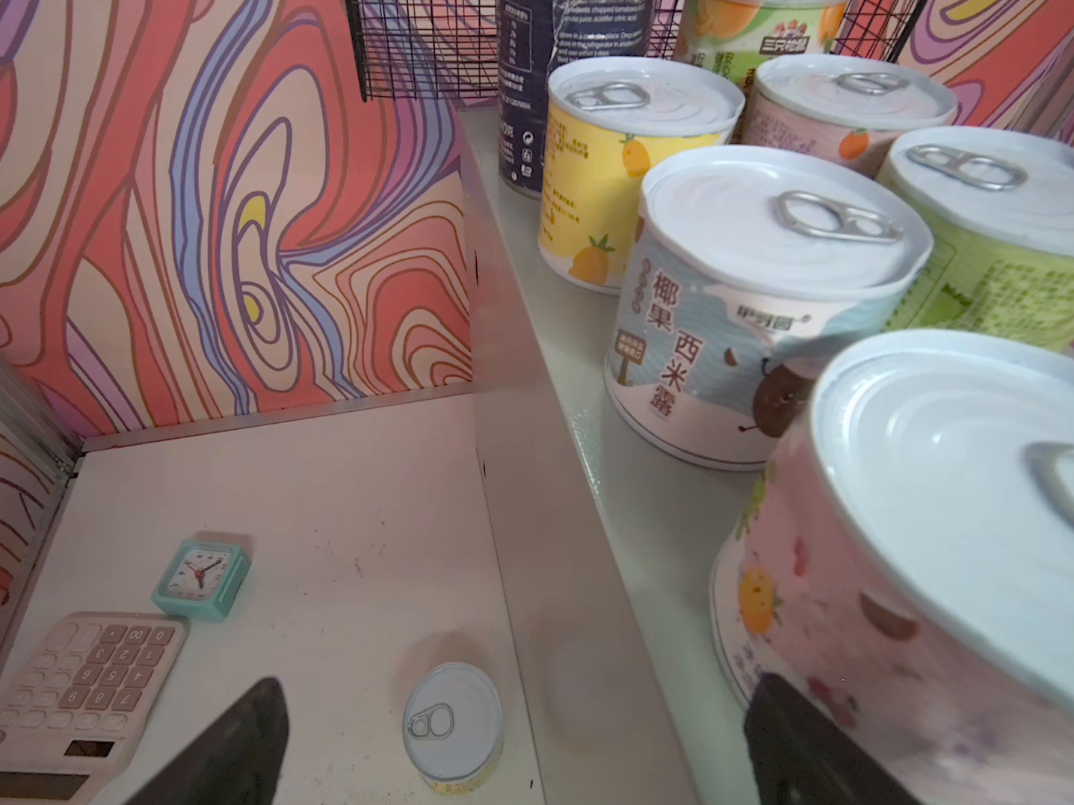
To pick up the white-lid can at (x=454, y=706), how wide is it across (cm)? ~7.3 centimeters
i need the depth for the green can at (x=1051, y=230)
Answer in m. ~0.140 meters
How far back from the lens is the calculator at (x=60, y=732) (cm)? ~39.3 centimeters
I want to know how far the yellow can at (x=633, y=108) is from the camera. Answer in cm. ~18.7 centimeters
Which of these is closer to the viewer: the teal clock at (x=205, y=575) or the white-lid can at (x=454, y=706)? the white-lid can
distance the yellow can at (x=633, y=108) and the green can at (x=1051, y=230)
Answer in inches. ~5.1 inches
